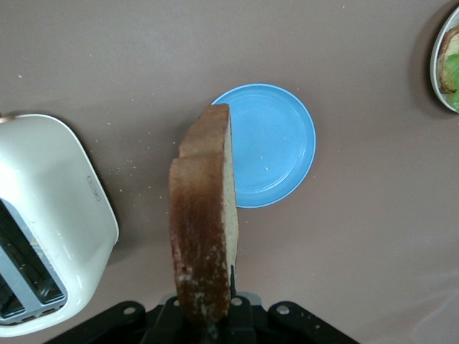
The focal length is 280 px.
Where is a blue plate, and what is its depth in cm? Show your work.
Pixel: (273, 130)
Opposite edges: (255, 84), (283, 197)
Apparent size = √((283 − 255)² + (197 − 84)²) = 116 px
Physical size ≈ 19.2 cm
Depth = focal length × physical size ÷ apparent size = 280 × 19.2 ÷ 116 = 46.3 cm
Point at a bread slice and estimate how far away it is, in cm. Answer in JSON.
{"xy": [203, 214], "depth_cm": 9.6}
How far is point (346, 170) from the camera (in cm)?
50.5
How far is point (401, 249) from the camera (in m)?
0.595
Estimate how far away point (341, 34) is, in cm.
42.2
